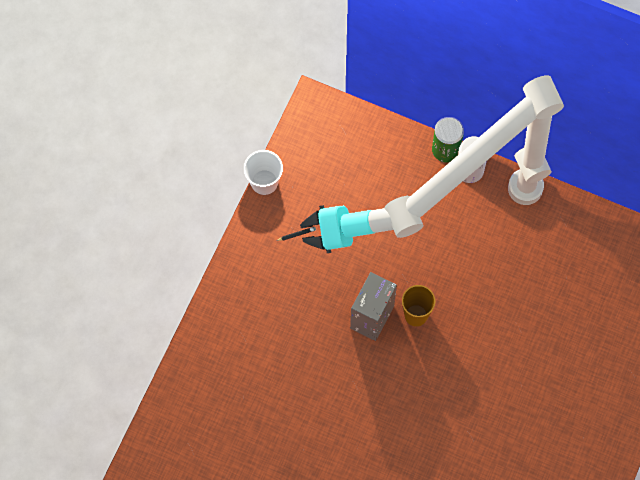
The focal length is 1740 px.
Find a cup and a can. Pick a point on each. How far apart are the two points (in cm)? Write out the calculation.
Cup: at (417, 304), depth ≈ 390.2 cm
Can: at (447, 139), depth ≈ 391.0 cm
Gap in the image plane ≈ 37.6 cm
Depth gap = 391.0 − 390.2 = 0.8 cm
Straight-line distance = √(gap in the image plane² + depth gap²) = √(37.6² + 0.8²) = 37.6 cm
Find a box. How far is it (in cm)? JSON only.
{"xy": [373, 306], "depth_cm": 374.4}
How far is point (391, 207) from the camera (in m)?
3.566
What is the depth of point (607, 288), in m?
3.923
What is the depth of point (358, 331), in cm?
388.1
